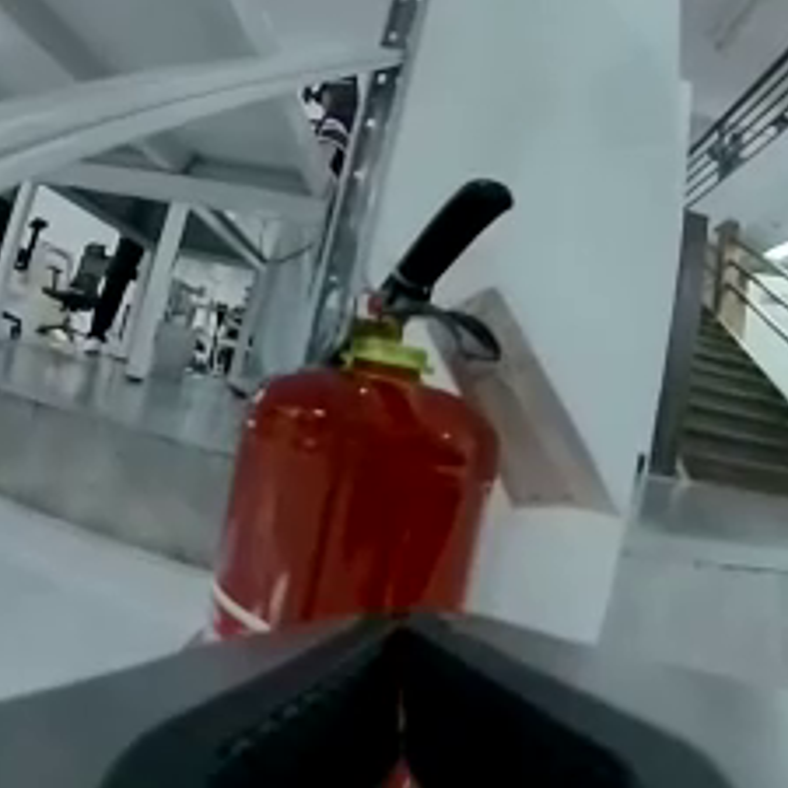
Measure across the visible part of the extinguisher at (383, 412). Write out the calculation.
Actual size ≈ 10.6 cm
Edge pixels: (261, 391), (492, 432)
Apparent size = √((492 − 261)² + (432 − 391)²) = 235 px
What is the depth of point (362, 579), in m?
0.211
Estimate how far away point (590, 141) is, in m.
0.371
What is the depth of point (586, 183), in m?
0.369
